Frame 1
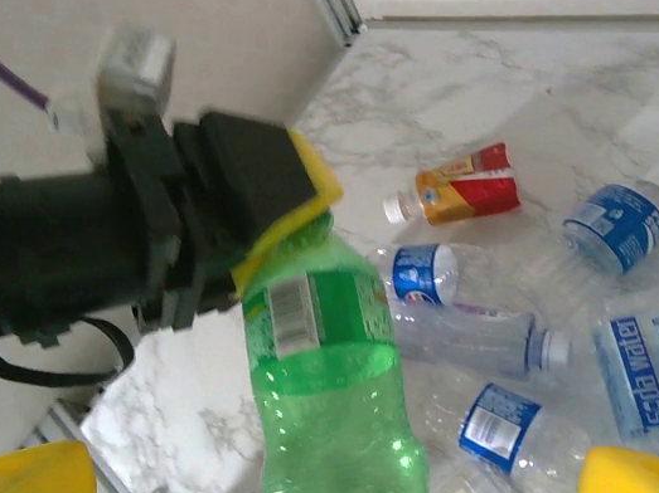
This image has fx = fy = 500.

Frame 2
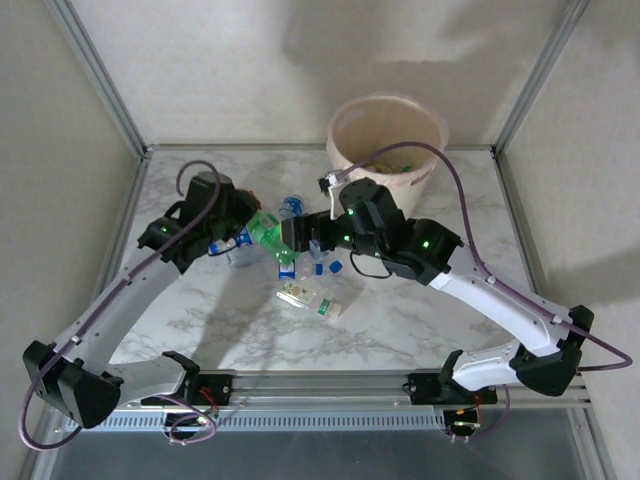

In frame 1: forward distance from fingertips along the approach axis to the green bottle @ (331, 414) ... 0.07 metres
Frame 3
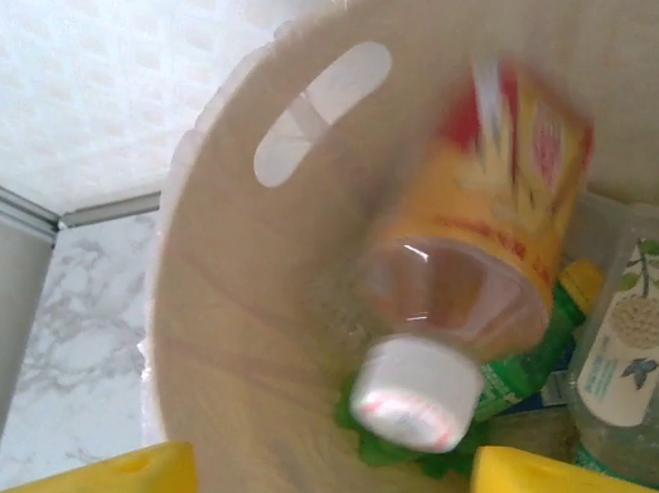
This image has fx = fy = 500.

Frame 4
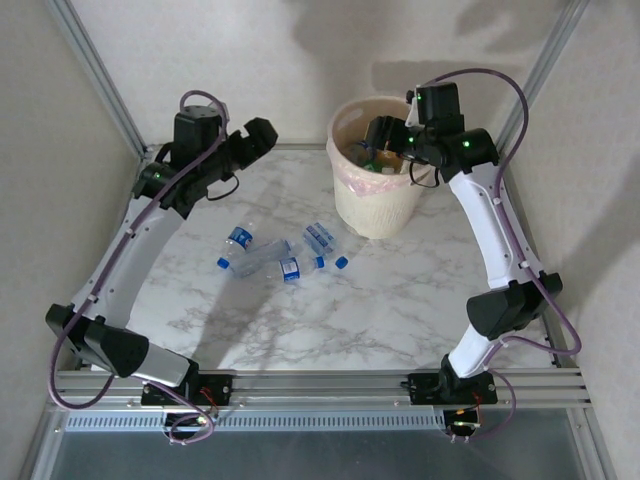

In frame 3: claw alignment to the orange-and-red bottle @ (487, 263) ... 0.05 metres to the right, 0.00 metres up
